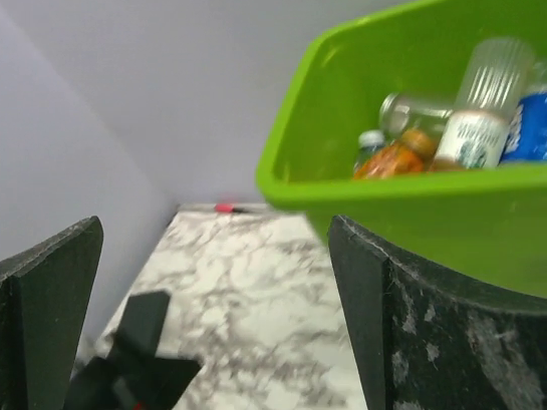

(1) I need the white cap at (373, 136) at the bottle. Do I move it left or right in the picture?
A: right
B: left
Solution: A
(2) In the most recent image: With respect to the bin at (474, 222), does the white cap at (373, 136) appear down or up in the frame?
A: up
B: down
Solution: A
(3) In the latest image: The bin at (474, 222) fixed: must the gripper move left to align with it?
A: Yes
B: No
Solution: B
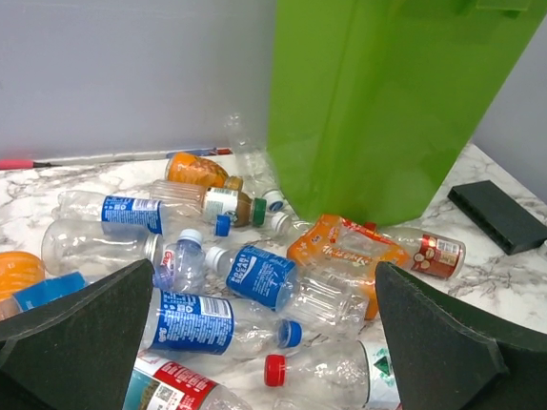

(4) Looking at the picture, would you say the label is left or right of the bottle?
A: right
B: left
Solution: B
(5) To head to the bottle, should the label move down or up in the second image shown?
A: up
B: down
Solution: B
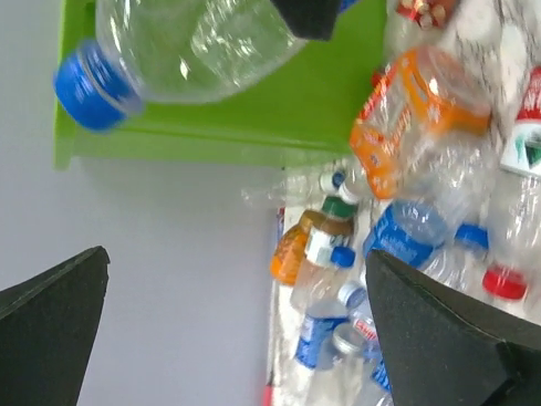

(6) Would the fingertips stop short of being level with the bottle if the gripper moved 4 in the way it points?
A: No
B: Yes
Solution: A
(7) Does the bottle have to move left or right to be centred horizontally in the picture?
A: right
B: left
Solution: A
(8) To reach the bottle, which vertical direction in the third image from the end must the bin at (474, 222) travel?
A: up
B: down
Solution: A
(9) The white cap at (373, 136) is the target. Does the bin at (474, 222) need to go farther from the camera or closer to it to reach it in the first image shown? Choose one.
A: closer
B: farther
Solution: B
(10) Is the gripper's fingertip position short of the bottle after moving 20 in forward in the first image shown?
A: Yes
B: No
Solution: B
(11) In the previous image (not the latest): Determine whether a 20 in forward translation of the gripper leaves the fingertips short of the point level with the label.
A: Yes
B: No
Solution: B
